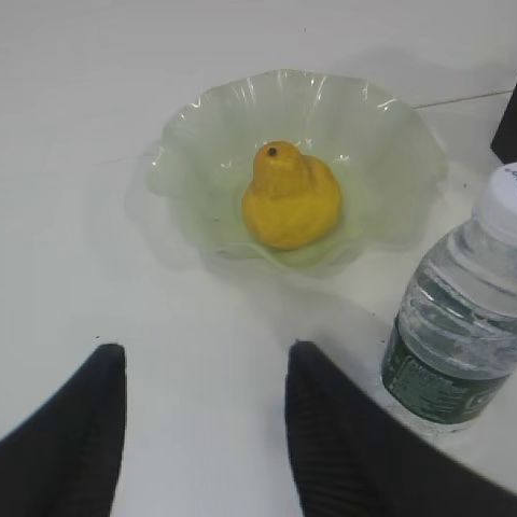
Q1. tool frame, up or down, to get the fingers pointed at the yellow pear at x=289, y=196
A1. Down

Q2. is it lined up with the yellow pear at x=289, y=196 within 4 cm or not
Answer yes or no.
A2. No

